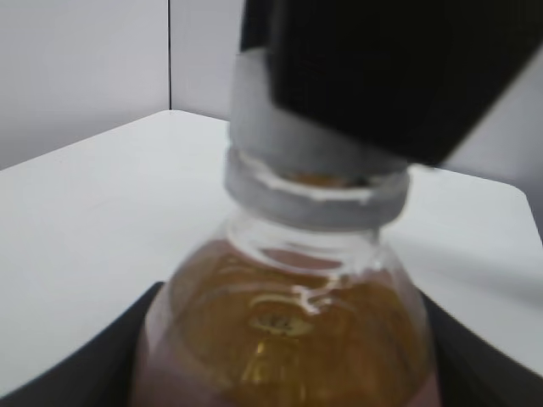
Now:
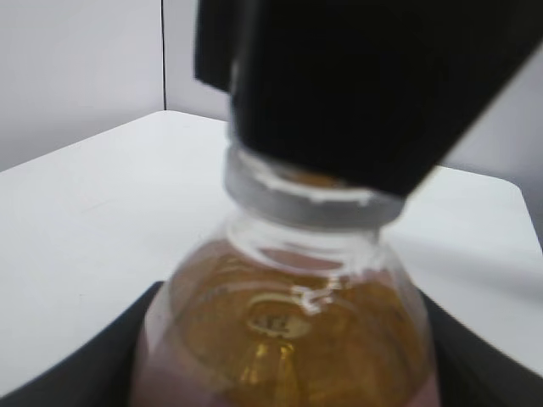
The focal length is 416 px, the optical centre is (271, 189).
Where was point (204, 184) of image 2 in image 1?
[207, 184]
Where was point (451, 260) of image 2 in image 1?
[452, 264]
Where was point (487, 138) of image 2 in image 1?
[491, 142]
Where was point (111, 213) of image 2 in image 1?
[113, 211]
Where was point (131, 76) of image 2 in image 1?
[136, 76]
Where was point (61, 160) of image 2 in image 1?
[65, 158]
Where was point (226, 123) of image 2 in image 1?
[228, 123]
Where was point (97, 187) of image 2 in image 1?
[100, 185]
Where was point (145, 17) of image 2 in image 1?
[151, 17]
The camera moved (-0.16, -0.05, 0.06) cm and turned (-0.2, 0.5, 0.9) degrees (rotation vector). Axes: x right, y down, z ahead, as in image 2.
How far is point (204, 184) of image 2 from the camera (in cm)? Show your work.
In image 1: (207, 184)
Lens distortion: small
Without the rotation = (207, 184) rotated by (0.2, -0.5, -0.9) degrees = (203, 184)
Shift in x = 203 - 204 = -1 px, too small to triangulate
Estimated depth ~ 48.2 cm
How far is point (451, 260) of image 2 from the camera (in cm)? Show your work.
In image 1: (452, 264)
Lens distortion: small
Without the rotation = (452, 264) rotated by (0.2, -0.5, -0.9) degrees = (449, 259)
Shift in x = 449 - 451 = -2 px, too small to triangulate
Estimated depth ~ 38.8 cm
